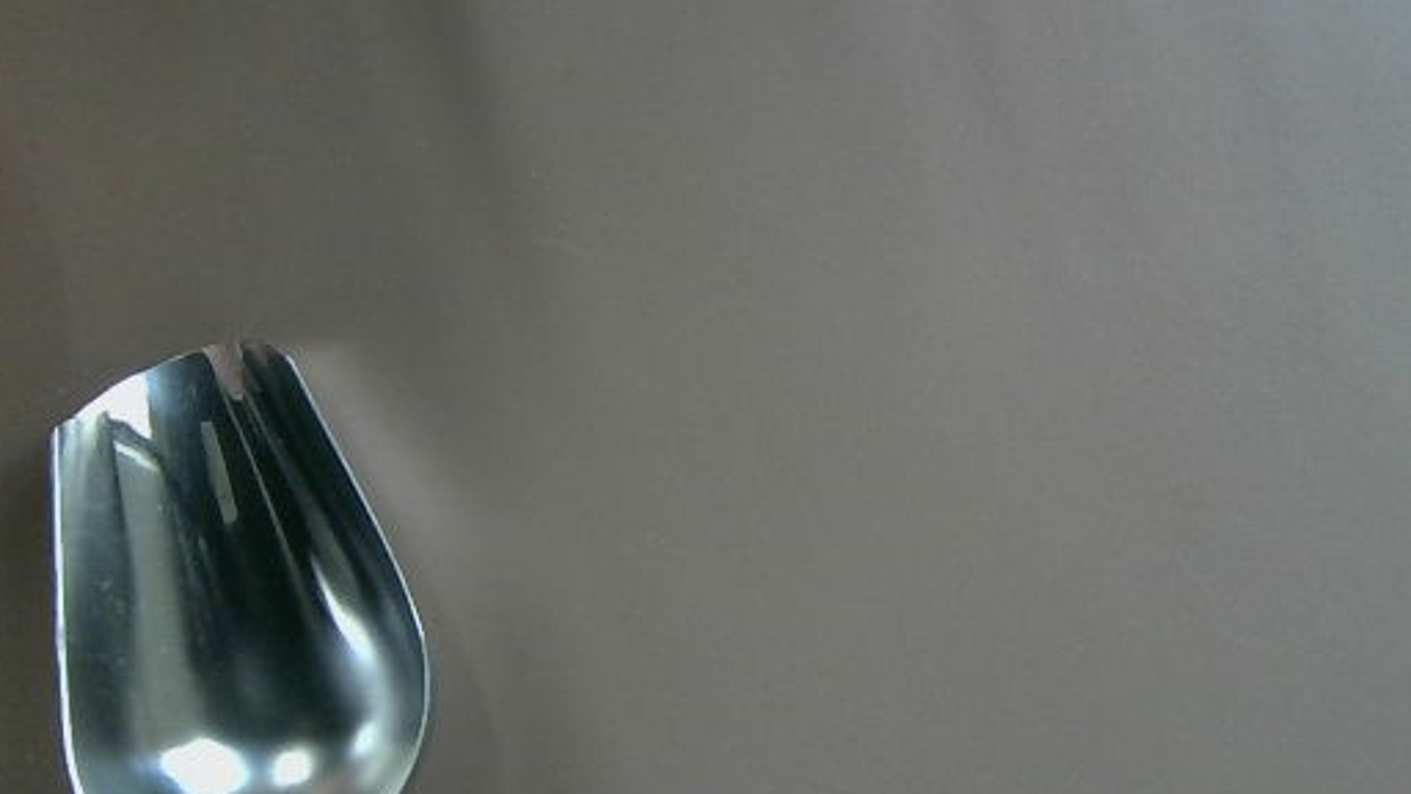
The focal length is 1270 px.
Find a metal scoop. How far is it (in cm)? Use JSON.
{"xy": [243, 676], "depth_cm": 34.5}
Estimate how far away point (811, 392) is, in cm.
38.4
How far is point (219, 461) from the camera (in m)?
0.36
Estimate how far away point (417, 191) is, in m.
0.38
